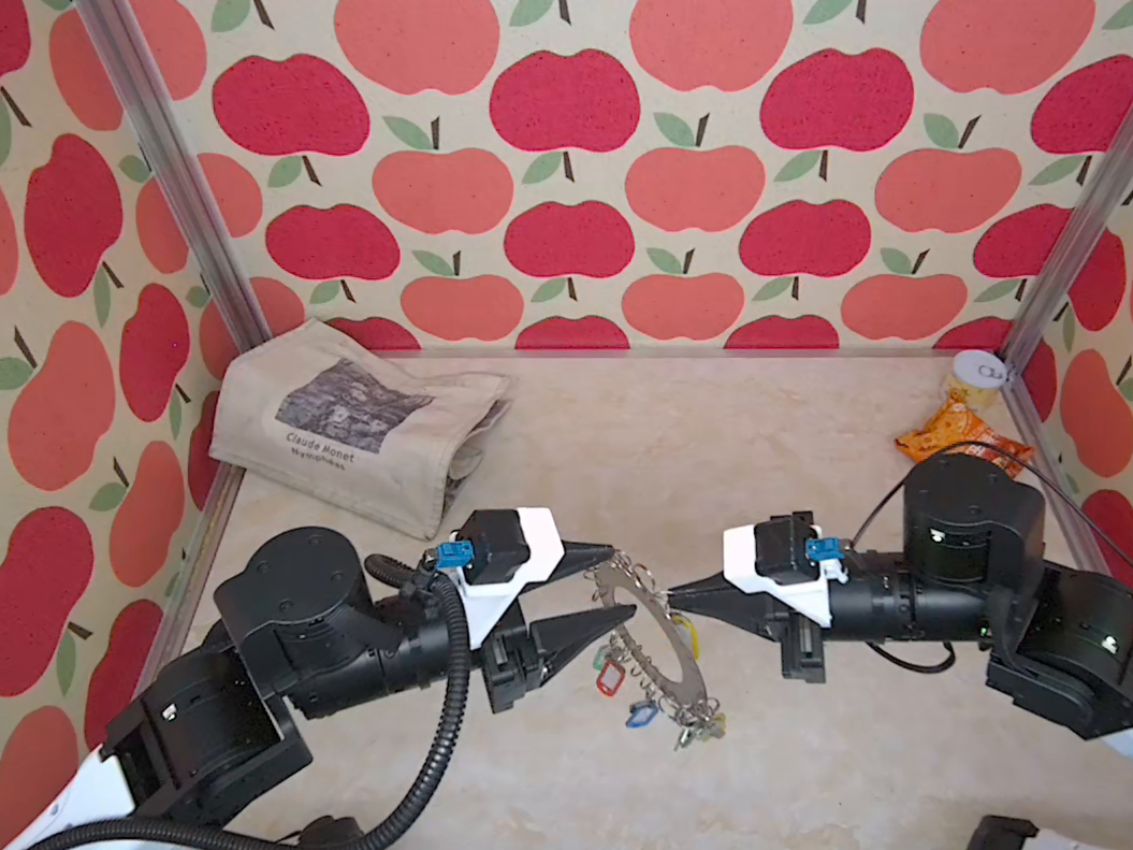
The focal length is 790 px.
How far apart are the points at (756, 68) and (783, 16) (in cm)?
6.2
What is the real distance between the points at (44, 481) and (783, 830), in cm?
82.3
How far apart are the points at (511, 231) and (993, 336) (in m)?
0.772
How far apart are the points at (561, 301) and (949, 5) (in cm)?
62.3
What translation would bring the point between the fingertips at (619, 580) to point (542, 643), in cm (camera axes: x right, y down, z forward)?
-4.6, 2.4, -6.3
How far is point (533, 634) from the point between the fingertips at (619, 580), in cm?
8.3
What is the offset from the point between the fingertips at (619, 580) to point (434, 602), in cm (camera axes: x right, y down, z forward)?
-11.1, 0.3, -4.9
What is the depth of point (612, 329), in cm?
126.0
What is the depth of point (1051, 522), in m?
1.034
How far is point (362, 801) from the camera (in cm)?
82.8
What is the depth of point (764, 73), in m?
0.961
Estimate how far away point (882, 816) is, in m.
0.811
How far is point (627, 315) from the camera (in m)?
1.238
